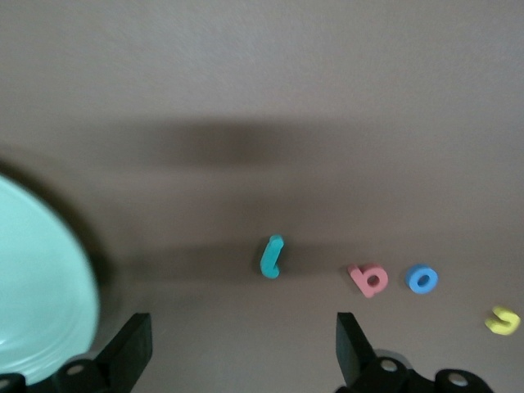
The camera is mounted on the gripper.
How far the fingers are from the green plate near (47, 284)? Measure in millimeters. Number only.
153
